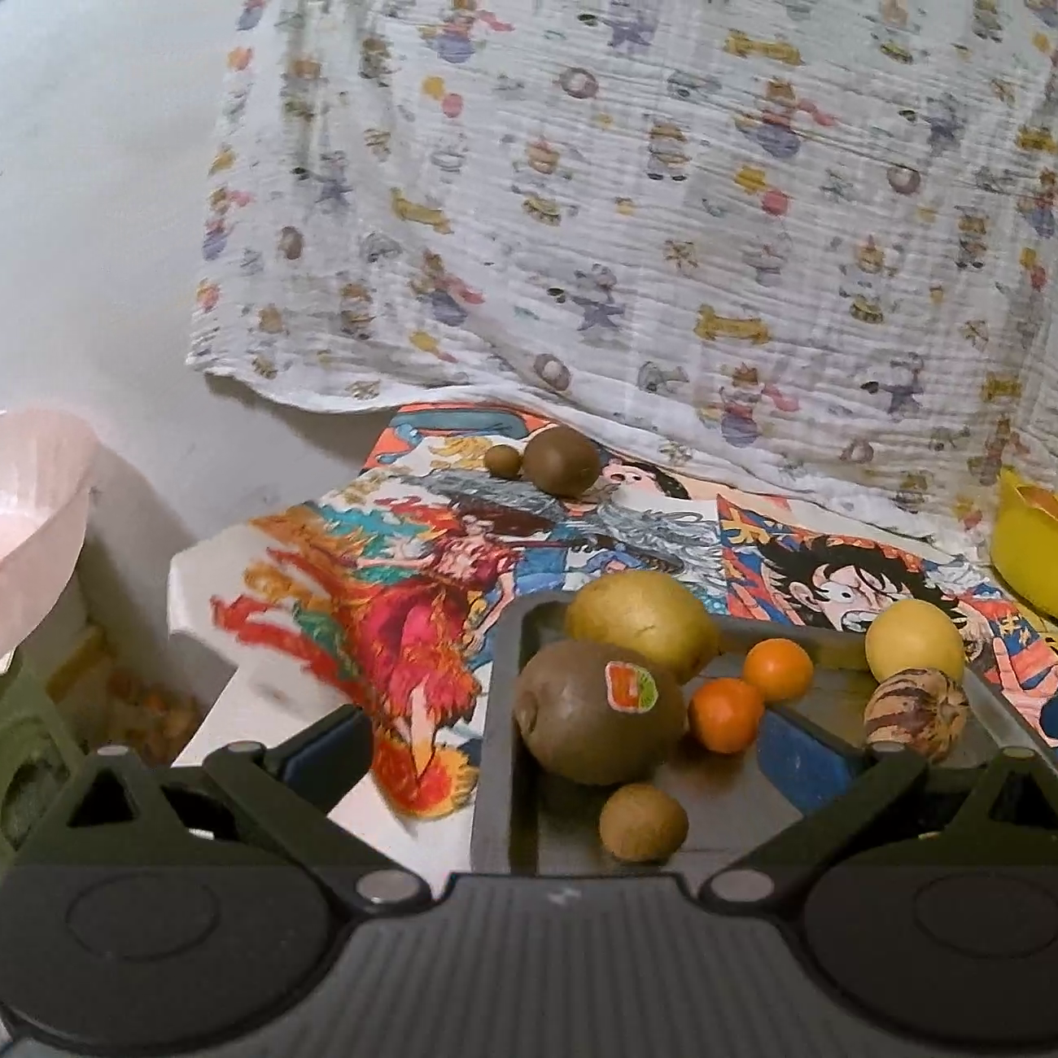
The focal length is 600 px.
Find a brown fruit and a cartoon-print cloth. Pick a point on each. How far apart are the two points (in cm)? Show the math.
Brown fruit: pixel (598, 714), depth ≈ 19.7 cm
Cartoon-print cloth: pixel (797, 247), depth ≈ 46.9 cm
Offset across the image ≈ 39.6 cm
Depth offset = 46.9 − 19.7 = 27.2 cm
Distance = √(offset across the image² + depth offset²) = √(39.6² + 27.2²) = 48.0 cm
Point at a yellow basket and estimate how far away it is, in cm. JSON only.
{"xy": [1055, 563], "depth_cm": 42.9}
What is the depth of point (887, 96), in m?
0.380
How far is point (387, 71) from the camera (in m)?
0.428
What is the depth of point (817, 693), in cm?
30.0
